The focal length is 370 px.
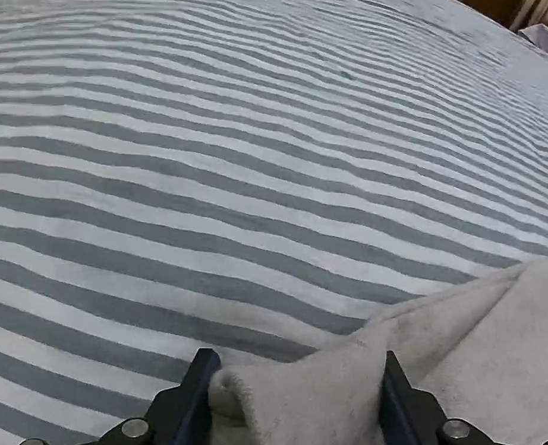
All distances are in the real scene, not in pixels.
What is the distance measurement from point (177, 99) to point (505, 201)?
0.237 metres

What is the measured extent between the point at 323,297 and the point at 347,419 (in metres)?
0.059

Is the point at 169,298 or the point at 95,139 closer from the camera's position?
the point at 169,298

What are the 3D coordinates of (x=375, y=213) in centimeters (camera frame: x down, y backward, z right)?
(-0.5, -19.0, 5.3)

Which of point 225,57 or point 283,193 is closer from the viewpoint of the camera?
point 283,193

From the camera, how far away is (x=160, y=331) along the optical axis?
0.419 ft

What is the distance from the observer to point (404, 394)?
92mm

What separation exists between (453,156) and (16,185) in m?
0.281

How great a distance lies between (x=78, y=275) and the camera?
134 millimetres

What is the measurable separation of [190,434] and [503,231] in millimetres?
223

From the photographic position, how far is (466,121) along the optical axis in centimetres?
30.0

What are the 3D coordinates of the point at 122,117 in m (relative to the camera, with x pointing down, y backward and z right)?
(-0.063, -0.198, -0.088)

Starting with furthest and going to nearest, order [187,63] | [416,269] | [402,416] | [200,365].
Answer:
[187,63]
[416,269]
[200,365]
[402,416]

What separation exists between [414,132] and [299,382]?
216 millimetres

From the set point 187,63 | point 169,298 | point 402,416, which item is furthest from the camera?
point 187,63

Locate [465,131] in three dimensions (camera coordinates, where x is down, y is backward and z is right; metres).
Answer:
(-0.083, -0.285, 0.163)

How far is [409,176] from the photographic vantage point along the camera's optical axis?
219 millimetres

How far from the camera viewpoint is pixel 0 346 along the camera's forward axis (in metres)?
0.107

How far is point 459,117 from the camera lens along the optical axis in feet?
0.983

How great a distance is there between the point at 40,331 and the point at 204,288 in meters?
0.069

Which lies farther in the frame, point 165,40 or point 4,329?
point 165,40

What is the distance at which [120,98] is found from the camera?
20.8cm

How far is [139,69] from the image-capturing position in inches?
9.20
